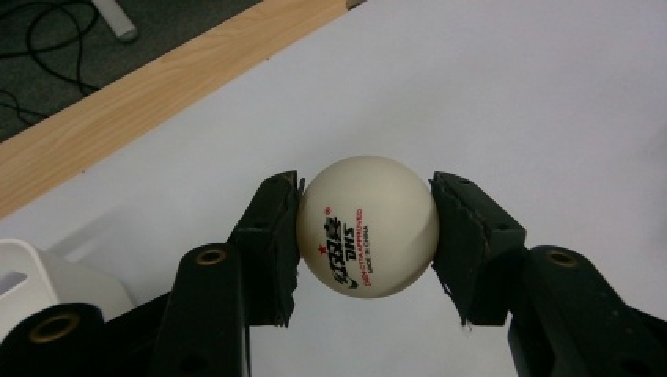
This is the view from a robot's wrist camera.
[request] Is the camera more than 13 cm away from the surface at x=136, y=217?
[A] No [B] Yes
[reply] B
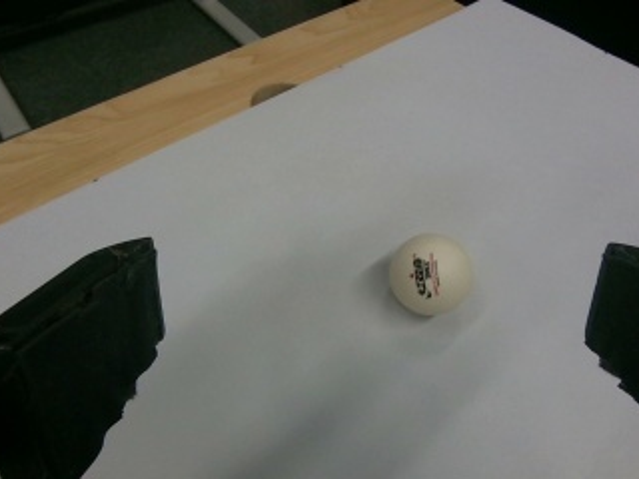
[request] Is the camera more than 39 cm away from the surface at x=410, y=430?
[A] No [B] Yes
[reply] A
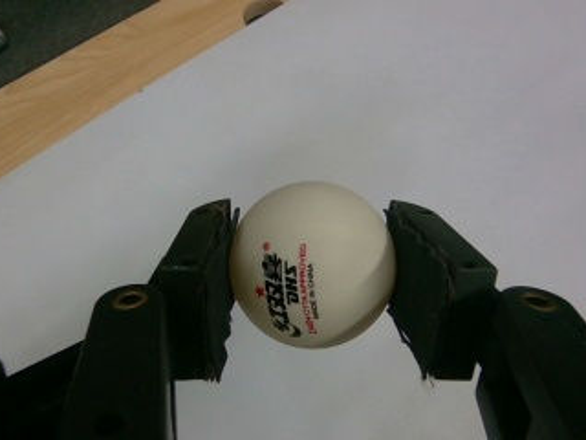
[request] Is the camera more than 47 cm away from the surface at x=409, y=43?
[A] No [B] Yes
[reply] A
